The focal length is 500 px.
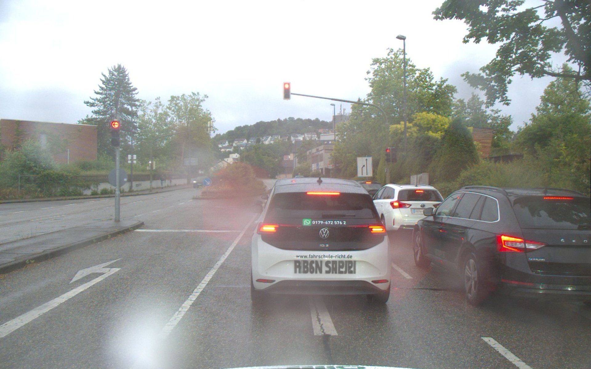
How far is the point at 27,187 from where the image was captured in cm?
3944

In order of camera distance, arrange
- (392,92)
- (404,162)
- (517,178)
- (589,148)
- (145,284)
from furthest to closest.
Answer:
(392,92), (404,162), (517,178), (589,148), (145,284)

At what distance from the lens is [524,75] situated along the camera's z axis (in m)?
15.1

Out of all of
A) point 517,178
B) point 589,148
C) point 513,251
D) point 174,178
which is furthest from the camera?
point 174,178

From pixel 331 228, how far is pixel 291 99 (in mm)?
24013

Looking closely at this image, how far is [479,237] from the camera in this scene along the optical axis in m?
5.91

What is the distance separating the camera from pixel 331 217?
5.75 metres

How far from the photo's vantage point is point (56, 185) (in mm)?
40974

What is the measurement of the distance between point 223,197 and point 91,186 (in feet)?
51.4

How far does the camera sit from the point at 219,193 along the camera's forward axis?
1407 inches

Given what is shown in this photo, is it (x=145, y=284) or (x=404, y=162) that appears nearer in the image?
(x=145, y=284)

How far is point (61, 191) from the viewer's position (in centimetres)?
4135

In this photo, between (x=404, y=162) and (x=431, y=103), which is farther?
(x=431, y=103)

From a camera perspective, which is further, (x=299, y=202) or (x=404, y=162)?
(x=404, y=162)

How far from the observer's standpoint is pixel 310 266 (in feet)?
18.6

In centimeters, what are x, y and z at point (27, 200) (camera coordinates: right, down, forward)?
(-2116, 139, 3859)

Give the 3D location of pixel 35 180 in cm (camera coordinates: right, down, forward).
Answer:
(-2157, -11, 4053)

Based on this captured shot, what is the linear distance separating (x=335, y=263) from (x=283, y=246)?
0.64m

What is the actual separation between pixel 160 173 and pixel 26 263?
5537cm

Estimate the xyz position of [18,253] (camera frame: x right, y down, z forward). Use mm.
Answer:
(-5257, 1274, 9260)

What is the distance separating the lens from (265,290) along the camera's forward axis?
5.78 meters

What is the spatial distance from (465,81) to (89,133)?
73.5m

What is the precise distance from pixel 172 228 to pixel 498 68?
37.0ft
